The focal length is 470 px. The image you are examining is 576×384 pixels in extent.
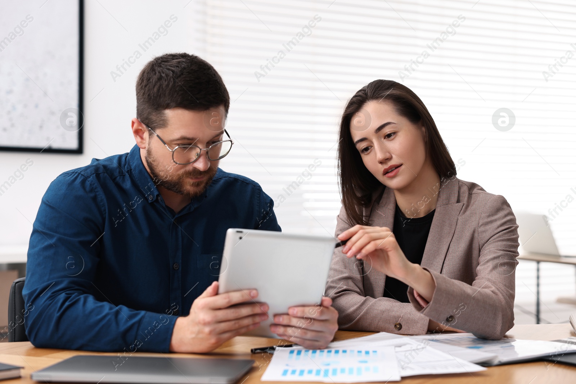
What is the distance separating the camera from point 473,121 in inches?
143

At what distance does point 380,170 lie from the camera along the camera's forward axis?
1.63 meters

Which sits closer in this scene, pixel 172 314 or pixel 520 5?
pixel 172 314

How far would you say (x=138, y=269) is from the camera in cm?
139

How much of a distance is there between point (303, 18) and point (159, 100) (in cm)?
210

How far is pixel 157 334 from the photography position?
1050 mm

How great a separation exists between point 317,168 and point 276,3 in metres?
1.14

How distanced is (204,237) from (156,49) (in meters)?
1.79

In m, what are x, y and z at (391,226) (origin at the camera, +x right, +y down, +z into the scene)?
(0.37, 0.12, 1.68)

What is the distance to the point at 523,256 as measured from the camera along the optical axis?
332 cm

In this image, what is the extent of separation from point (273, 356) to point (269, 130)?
221 centimetres

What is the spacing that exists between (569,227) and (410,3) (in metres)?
2.21

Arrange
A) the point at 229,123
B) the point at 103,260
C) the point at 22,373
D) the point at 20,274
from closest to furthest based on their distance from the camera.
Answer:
the point at 22,373 < the point at 103,260 < the point at 20,274 < the point at 229,123

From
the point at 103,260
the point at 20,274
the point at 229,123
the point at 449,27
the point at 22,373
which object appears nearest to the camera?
the point at 22,373

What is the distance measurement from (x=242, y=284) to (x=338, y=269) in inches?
24.0

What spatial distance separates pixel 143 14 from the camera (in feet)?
9.41

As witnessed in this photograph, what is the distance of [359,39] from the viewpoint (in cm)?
334

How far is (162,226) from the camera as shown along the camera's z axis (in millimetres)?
1441

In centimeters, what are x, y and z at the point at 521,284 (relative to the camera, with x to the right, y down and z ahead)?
(186, 74, 374)

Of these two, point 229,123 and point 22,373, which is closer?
point 22,373

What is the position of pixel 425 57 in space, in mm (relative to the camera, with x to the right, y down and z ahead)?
(1027, -1009, 3518)

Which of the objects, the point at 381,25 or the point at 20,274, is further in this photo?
the point at 381,25

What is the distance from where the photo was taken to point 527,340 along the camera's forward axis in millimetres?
1179
